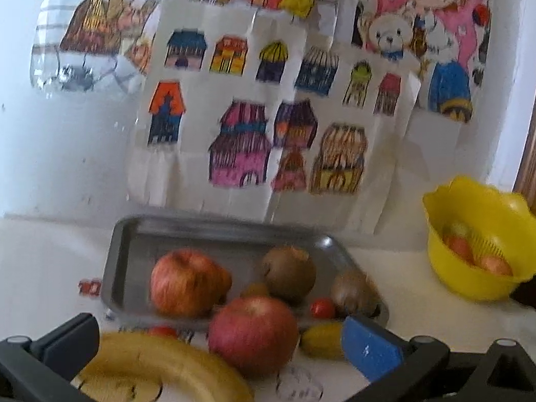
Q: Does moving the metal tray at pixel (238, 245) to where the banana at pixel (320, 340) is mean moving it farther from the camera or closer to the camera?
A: closer
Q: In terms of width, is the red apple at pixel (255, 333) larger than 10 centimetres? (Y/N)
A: N
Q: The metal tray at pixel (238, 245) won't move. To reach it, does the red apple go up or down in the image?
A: up
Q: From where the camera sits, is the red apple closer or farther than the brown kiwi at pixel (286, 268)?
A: closer
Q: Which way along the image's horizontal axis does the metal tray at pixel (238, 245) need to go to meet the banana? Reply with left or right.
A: right
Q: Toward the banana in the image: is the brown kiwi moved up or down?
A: down
